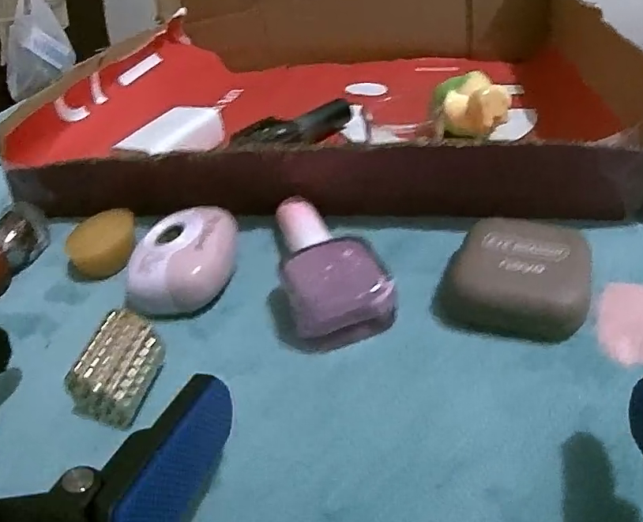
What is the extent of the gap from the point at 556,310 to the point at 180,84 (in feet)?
1.206

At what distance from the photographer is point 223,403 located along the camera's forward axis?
0.379 ft

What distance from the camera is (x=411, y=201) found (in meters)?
0.204

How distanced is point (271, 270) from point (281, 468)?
9.0cm

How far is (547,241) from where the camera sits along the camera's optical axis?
15.7cm

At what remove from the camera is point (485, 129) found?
0.243 m

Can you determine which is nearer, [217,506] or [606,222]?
[217,506]

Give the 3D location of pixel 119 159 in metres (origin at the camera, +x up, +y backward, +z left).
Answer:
(0.046, -0.214, 0.098)

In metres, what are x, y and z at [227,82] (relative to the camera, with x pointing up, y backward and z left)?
(0.164, -0.429, 0.094)

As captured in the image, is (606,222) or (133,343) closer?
(133,343)

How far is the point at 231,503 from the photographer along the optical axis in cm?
11.9

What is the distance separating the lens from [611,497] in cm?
9.7

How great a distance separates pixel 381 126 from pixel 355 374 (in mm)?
187

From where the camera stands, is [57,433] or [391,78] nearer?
[57,433]

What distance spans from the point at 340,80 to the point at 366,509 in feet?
1.133

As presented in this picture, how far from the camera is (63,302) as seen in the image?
20.1 centimetres

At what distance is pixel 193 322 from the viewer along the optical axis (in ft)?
0.590

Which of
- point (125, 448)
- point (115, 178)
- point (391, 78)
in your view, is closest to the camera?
point (125, 448)

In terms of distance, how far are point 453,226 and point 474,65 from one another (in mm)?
244

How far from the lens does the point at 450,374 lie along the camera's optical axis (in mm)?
142

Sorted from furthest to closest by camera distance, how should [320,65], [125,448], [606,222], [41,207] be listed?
1. [320,65]
2. [41,207]
3. [606,222]
4. [125,448]

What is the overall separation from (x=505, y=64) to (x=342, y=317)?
0.328 meters

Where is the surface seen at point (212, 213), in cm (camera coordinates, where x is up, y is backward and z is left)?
(1.9, -19.6, 4.5)
